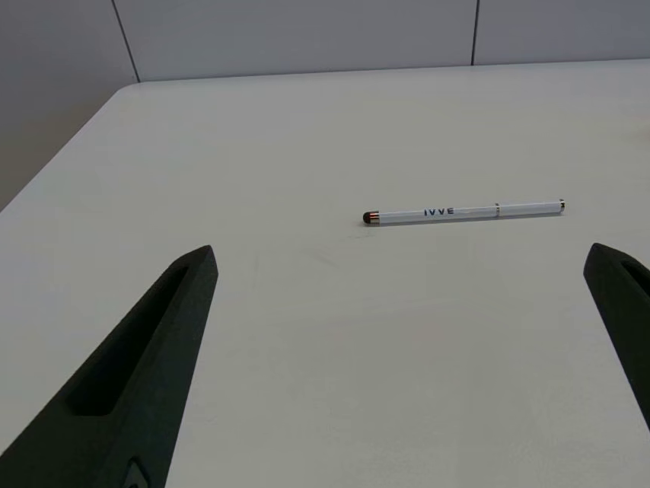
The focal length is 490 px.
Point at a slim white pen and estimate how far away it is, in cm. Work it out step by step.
Location: (543, 208)
Edge pixels: (363, 218), (565, 206)
Apparent size = sqrt((565 - 363)^2 + (218 - 206)^2) = 202 px
True size ≈ 14.2 cm
Distance from the camera = focal length * true size / apparent size = 490 * 14.2 / 202 = 34.4 cm
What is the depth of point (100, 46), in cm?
56.1
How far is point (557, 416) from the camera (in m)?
0.223
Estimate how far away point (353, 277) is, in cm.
30.2
